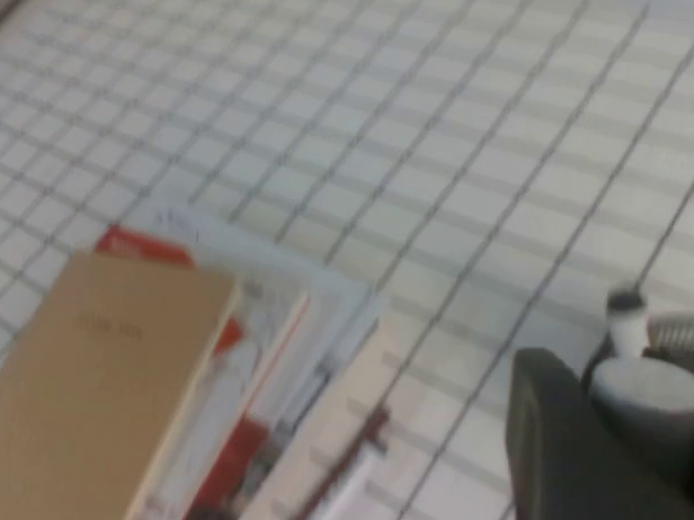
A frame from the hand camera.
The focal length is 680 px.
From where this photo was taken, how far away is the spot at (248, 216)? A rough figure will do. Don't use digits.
five hundred sixty-seven millimetres
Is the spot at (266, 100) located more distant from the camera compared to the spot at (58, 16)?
no
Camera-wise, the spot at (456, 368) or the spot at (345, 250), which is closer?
the spot at (456, 368)
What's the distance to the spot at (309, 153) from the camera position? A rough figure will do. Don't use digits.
five hundred eighty-nine millimetres
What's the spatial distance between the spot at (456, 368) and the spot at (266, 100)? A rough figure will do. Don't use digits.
three hundred thirty millimetres
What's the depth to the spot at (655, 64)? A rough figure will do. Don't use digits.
five hundred forty-four millimetres
